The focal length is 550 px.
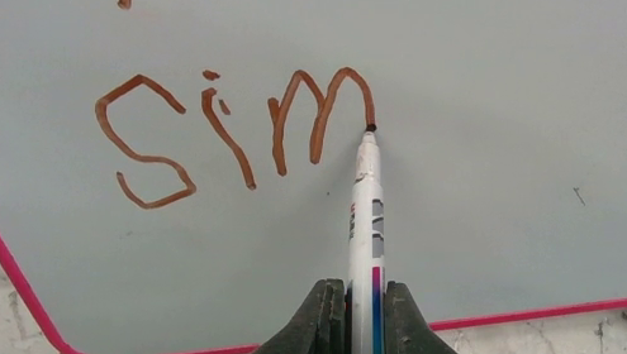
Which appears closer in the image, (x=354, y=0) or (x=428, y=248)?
(x=354, y=0)

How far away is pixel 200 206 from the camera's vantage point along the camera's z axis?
0.728 ft

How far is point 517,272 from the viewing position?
0.780 ft

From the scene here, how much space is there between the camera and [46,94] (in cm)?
19.9

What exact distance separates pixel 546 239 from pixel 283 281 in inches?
4.61

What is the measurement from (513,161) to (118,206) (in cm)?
15.5

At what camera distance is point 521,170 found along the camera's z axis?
0.212 meters

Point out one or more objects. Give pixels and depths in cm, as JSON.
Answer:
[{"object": "marker", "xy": [369, 247], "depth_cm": 15.0}]

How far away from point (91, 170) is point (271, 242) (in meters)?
0.072

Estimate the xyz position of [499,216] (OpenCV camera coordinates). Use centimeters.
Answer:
(7.8, 1.7, 22.3)

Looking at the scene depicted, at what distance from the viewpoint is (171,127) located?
205mm

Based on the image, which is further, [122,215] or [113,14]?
[122,215]

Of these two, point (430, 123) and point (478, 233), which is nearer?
point (430, 123)

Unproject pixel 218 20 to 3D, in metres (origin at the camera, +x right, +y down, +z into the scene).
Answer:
(-0.030, -0.050, 0.186)

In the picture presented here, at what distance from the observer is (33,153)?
0.211 m

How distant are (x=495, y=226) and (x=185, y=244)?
130 mm

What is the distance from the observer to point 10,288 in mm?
307

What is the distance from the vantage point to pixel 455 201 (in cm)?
22.0
